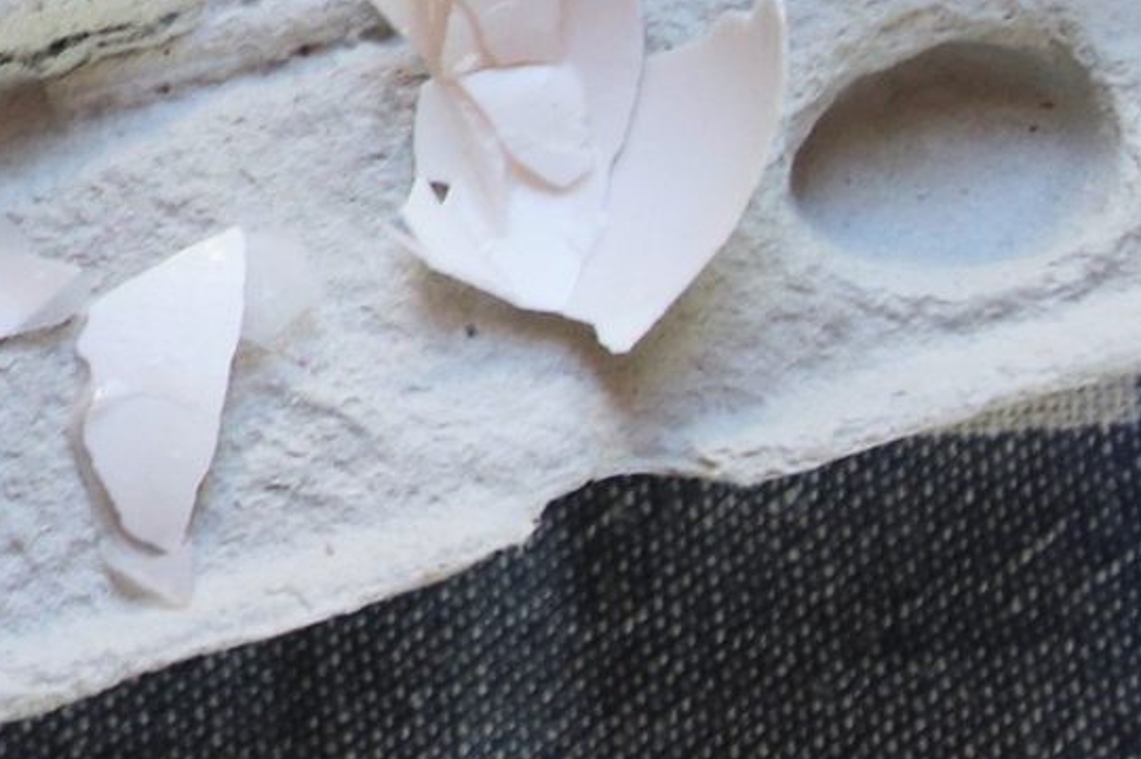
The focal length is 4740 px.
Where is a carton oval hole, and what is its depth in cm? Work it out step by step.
Pixel: (958, 154)
Edge pixels: (789, 188), (1114, 129)
Size in the image = sqrt((1114 - 789)^2 + (188 - 129)^2) = 330 px
Real size ≈ 2.1 cm
Depth = focal length * real size / size in the image = 4740 * 2.1 / 330 = 30.2 cm
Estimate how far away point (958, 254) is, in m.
0.293
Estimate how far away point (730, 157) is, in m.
0.286
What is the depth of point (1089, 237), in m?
0.289
